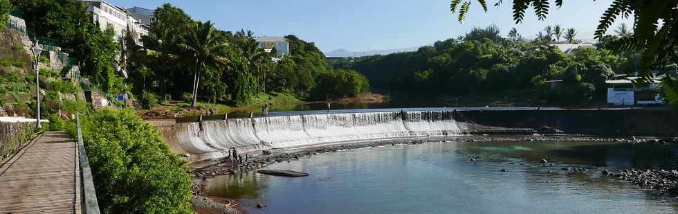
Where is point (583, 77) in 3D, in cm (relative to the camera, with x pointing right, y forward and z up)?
(2608, 5794, 310)

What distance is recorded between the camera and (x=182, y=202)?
12828mm

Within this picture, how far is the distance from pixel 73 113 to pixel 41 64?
5979 millimetres

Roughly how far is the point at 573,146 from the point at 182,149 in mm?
26073

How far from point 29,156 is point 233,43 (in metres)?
56.1

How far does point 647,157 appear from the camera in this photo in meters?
32.2

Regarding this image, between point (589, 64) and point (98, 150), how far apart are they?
188 ft

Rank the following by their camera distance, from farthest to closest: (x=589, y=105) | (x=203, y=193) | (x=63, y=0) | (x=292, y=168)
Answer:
(x=589, y=105)
(x=63, y=0)
(x=292, y=168)
(x=203, y=193)

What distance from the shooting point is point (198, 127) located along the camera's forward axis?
103 feet

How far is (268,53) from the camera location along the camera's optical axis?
68.5 meters

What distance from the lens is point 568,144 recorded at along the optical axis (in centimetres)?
3881

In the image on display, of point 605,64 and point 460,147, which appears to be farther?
point 605,64

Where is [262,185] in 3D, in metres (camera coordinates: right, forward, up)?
(-3.39, 24.11, -3.47)

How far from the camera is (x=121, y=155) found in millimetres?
12531

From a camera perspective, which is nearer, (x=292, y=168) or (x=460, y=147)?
(x=292, y=168)

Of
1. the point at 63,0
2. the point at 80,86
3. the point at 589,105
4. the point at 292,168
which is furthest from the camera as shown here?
the point at 589,105

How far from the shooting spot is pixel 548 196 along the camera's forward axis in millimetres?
22297

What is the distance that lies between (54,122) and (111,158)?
1217 cm

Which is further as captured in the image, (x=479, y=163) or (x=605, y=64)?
(x=605, y=64)

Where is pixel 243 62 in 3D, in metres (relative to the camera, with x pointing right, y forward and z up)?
(-10.10, 57.66, 4.70)

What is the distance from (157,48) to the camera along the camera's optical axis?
175 feet

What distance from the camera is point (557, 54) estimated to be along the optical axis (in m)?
69.5

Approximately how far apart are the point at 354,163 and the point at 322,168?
247cm
